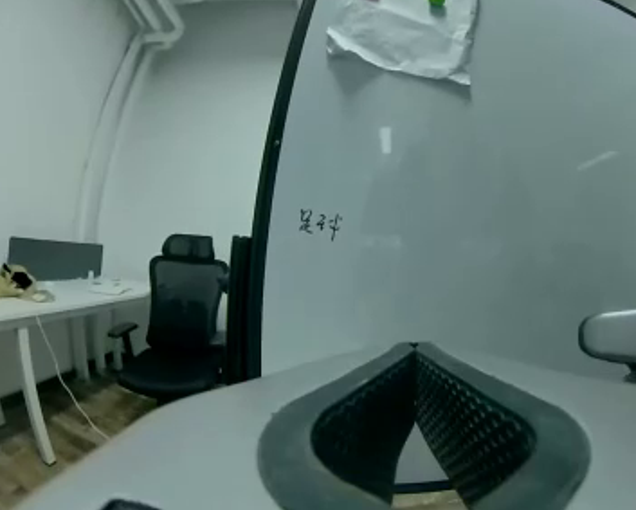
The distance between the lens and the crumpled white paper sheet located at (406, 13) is 28.6 centimeters.
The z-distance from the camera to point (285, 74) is 32.1 centimeters.
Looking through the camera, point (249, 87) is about 209.4 centimeters away.
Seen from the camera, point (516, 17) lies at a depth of 24.8 centimeters.
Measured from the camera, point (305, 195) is 31.6 centimeters away.
